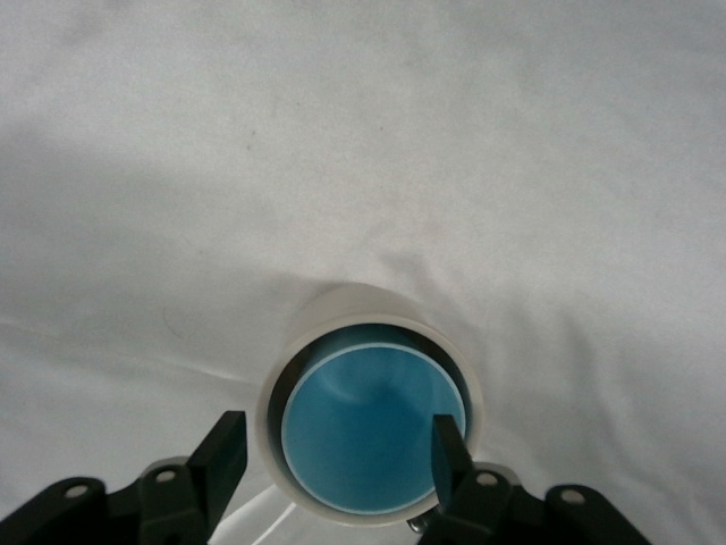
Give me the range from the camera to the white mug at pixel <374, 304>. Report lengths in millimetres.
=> about 253 millimetres
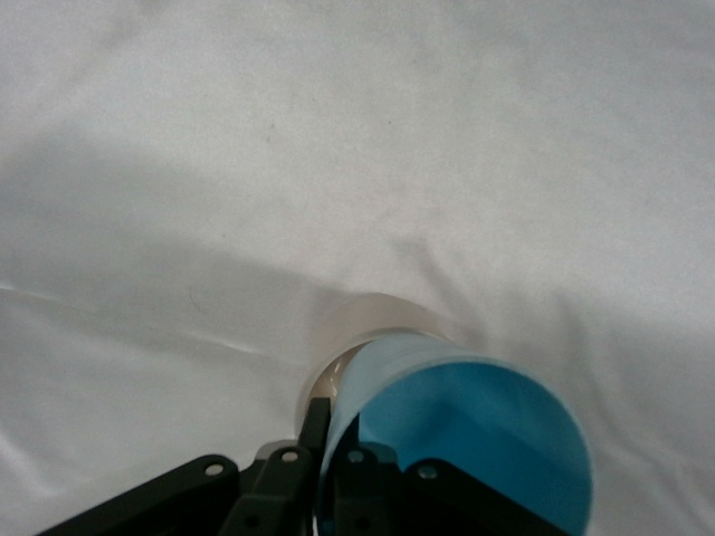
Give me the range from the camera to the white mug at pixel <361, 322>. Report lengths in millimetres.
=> about 270 millimetres
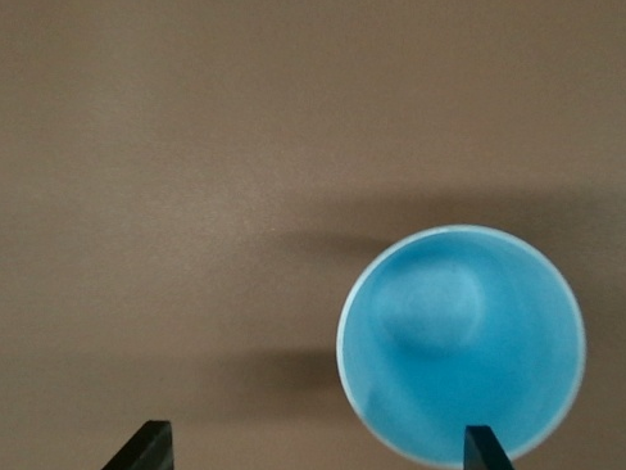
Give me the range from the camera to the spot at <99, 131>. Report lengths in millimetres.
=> about 247 millimetres
